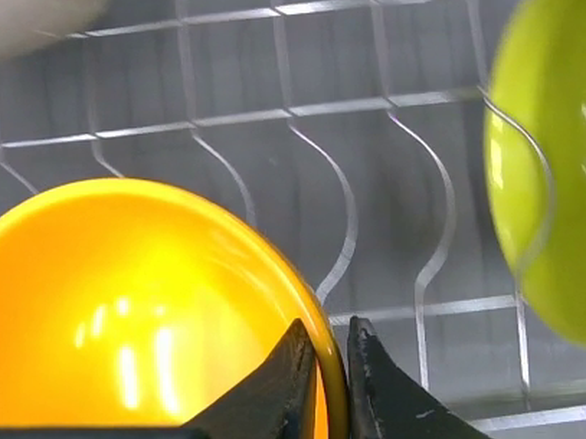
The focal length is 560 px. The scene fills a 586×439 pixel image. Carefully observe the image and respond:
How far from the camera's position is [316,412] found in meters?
0.126

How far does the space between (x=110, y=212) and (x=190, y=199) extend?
0.079 ft

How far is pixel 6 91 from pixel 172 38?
0.269 feet

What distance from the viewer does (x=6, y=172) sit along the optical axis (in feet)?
0.894

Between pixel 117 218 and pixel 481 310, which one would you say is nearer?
pixel 117 218

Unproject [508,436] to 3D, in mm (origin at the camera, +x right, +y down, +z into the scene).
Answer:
(98, 98, 242)

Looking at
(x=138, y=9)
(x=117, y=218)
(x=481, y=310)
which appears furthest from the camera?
(x=138, y=9)

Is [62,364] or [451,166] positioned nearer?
[62,364]

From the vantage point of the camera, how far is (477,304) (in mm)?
250

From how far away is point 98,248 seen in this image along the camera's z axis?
150 millimetres

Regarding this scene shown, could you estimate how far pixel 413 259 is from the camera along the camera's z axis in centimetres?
25.5

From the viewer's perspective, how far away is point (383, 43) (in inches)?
10.53

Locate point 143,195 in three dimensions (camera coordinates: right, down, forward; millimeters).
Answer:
(-34, -5, 131)

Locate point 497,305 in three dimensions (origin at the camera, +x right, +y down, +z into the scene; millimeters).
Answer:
(94, 39, 249)

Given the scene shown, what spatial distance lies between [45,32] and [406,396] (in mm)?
158

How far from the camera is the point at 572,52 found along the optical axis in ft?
0.620

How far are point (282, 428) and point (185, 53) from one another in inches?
8.98

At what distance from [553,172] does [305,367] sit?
14.9 centimetres

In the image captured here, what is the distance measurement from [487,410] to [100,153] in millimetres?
215

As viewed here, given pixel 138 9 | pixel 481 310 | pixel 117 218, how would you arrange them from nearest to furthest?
pixel 117 218 < pixel 481 310 < pixel 138 9

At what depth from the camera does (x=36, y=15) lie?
0.172 m

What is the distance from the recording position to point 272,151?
0.870 ft

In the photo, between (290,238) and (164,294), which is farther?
(290,238)
